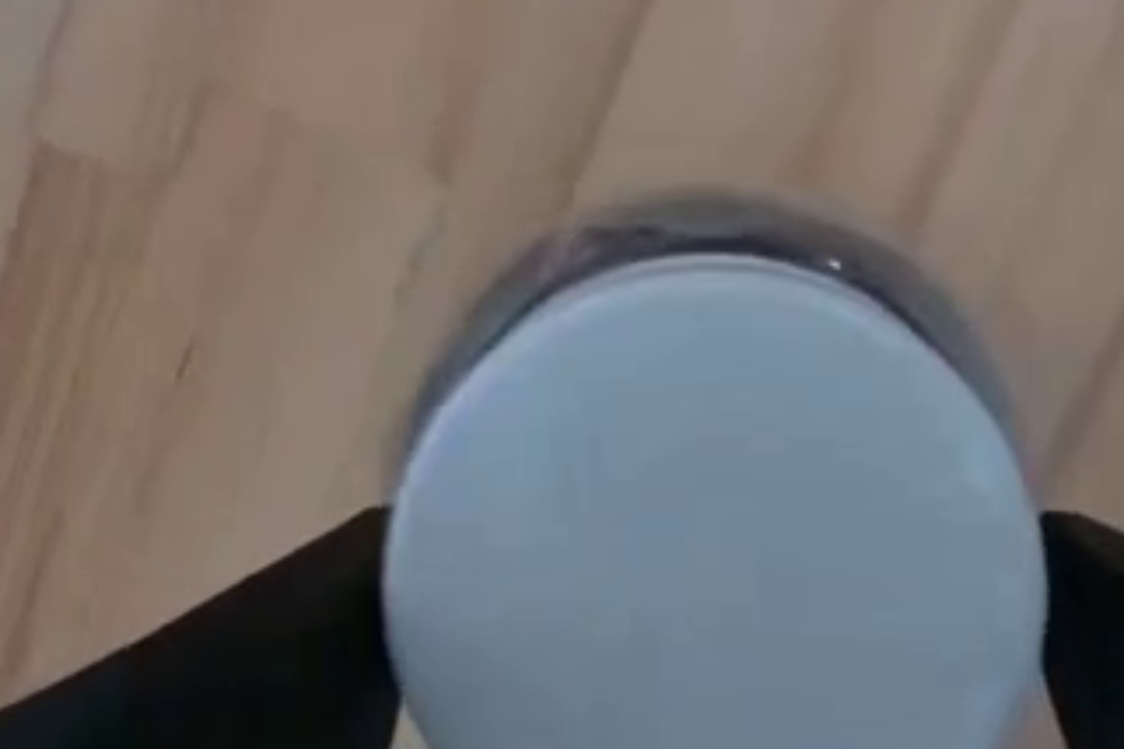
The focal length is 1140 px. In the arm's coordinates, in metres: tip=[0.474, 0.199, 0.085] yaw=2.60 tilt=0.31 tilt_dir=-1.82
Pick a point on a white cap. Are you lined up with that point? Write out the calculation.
White cap: at (712, 575)
Spot straight below the gripper: (743, 572)
Gap right in the picture ≈ -0.002 m
Gap up in the picture ≈ 0.006 m
Picture right, in the arm's axes = (cos(yaw), sin(yaw)) = (cos(2.60), sin(2.60)) = (-0.857, 0.516)
Picture up, in the arm's axes = (-sin(yaw), cos(yaw)) = (-0.516, -0.857)
Move = gap right × picture right + gap up × picture up = -0.002 × (-0.857, 0.516) + 0.006 × (-0.516, -0.857) = (-0.001, -0.006) m
New position = tip + move = (0.474, 0.199) + (-0.001, -0.006) = (0.473, 0.193) m
Distance to move = √((-0.001)² + (-0.006)²) = 0.006 m
Lined up (within 0.02 m)? 0.006 < 0.02, so yes
